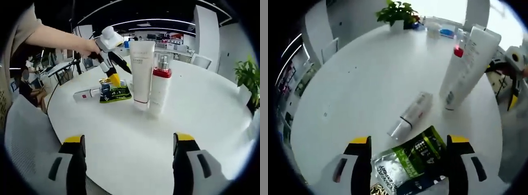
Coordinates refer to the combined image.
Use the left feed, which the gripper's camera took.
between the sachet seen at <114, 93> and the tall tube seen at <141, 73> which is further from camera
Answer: sachet
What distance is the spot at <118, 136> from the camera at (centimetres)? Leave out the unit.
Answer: 18.7
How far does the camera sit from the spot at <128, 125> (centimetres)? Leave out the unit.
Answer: 21.3
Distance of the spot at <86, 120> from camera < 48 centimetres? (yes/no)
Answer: Yes.
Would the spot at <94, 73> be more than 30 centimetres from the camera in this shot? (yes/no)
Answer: Yes.
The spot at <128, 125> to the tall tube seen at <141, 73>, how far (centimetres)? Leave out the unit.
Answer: 13.3
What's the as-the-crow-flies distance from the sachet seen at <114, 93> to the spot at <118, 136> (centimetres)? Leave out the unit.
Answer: 18.6
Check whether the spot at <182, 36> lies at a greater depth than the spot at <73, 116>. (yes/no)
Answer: Yes.
